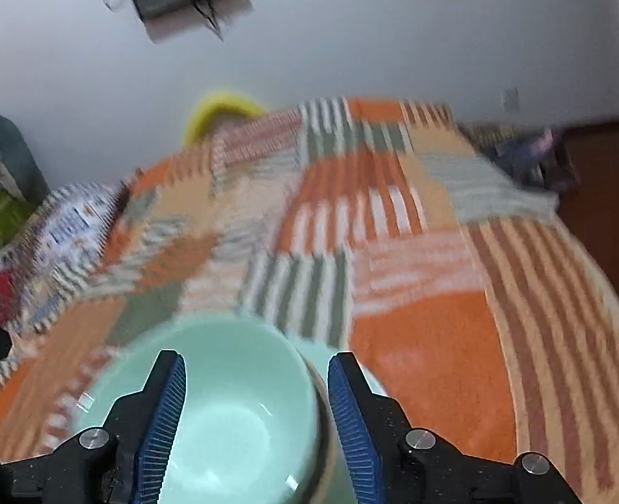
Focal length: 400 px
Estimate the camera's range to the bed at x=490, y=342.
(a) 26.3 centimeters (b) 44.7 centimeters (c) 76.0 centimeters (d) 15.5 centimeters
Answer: (a)
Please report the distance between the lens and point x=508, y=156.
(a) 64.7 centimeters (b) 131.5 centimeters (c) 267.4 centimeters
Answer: (b)
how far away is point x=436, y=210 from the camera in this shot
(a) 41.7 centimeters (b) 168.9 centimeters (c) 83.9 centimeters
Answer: (a)
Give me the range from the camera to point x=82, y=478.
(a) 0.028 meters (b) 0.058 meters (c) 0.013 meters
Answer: (b)
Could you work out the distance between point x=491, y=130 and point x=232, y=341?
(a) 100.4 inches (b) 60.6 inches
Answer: (b)
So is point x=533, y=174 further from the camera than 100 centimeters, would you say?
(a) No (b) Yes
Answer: (b)
